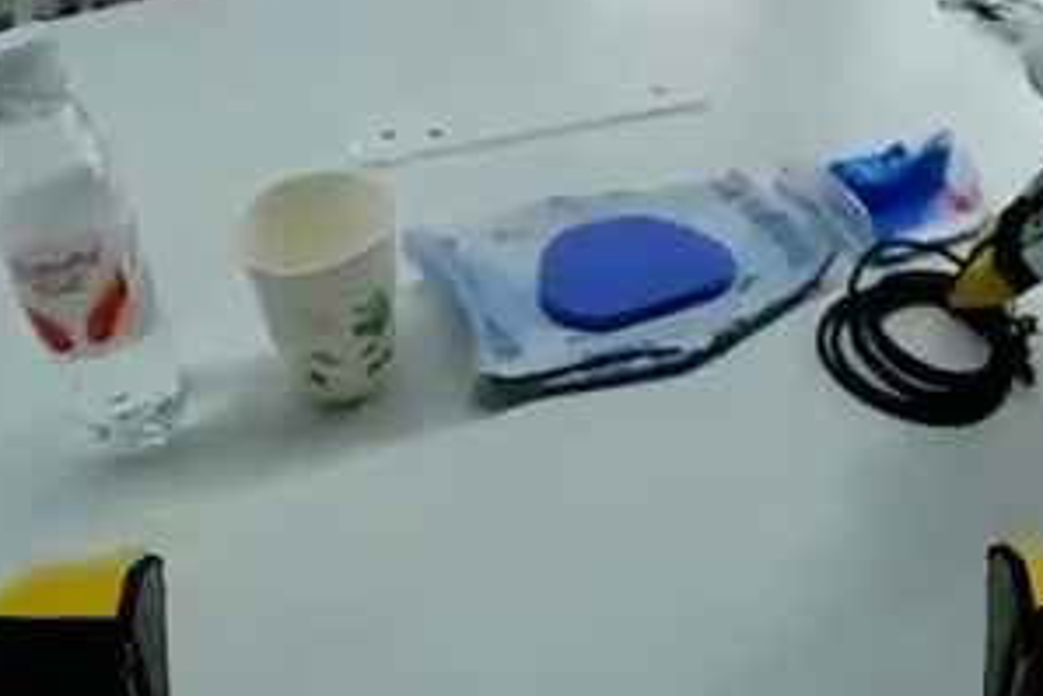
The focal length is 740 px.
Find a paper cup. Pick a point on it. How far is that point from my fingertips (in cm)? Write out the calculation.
Where the fingertips would meet: pixel (537, 533), depth ≈ 12.4 cm
Paper cup: pixel (320, 239), depth ≈ 31.1 cm
Ahead = object depth − fingertip depth = 31.1 − 12.4 = 18.7 cm
Right of the fingertips ≈ -9.8 cm
Down from the fingertips ≈ -5.4 cm
Distance = √(ahead² + right² + down²) = √(18.7² + (-9.8)² + (-5.4)²) = 21.8 cm
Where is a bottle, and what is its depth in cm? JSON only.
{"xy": [64, 222], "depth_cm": 21.0}
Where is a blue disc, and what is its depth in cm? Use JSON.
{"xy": [614, 274], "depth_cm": 37.2}
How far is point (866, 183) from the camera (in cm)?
42.9
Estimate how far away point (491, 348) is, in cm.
31.7
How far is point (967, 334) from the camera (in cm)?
36.2
